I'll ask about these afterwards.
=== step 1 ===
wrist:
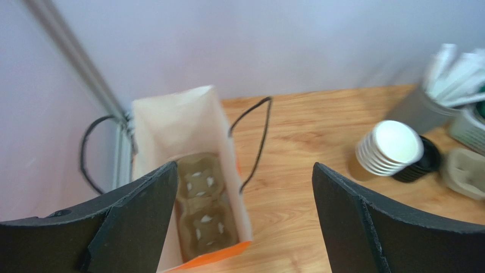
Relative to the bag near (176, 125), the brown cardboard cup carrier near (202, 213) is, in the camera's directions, 3 cm to the right, 17 cm down and 6 cm forward.
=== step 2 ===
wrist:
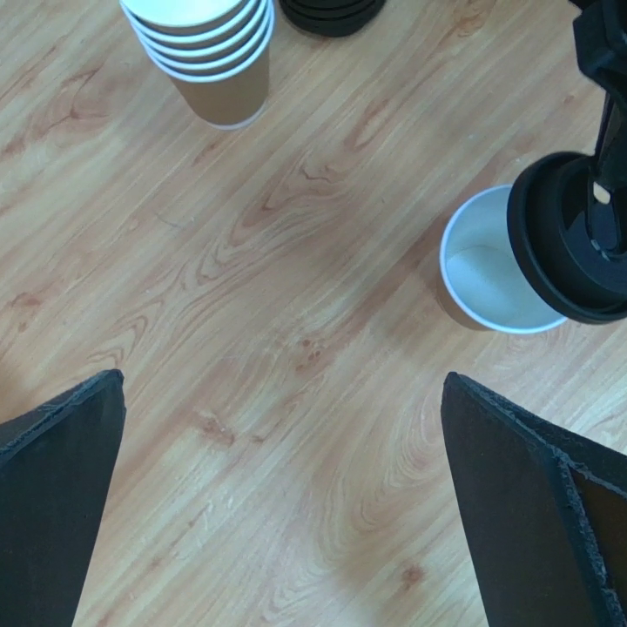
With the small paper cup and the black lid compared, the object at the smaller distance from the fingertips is the black lid.
